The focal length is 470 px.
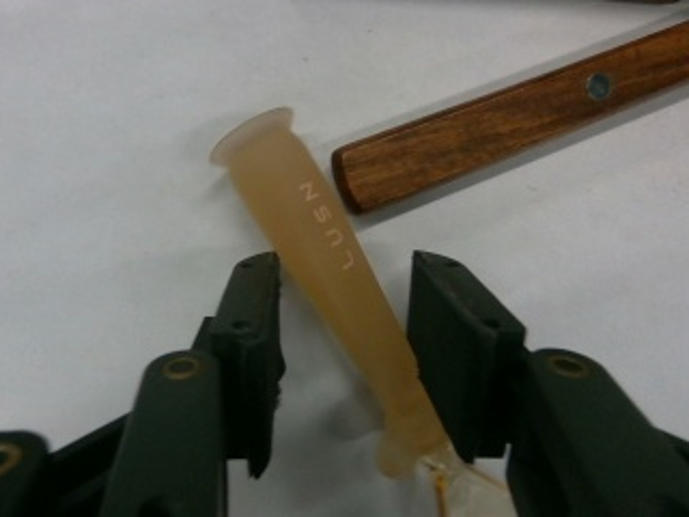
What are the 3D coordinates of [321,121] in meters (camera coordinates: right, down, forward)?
(-0.006, -0.033, 0.114)

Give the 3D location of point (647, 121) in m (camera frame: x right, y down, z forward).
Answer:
(0.075, -0.034, 0.122)

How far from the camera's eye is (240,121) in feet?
0.367

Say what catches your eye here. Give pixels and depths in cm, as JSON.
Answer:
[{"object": "white worktop", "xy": [13, 162], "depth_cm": 10.5}]

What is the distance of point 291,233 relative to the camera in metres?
0.088

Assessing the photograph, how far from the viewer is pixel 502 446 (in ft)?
0.248

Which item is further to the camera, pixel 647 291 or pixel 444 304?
pixel 647 291

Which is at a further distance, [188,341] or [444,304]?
[188,341]

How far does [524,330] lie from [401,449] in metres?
0.042

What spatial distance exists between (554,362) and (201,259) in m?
0.076

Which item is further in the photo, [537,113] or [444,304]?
[537,113]

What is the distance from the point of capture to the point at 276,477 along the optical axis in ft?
0.351

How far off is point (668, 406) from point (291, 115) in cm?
11.4

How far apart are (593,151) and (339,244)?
7.3 centimetres

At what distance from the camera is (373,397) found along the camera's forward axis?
107 millimetres

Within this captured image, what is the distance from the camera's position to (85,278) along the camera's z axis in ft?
0.345

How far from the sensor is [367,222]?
0.113m

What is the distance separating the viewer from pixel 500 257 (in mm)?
116
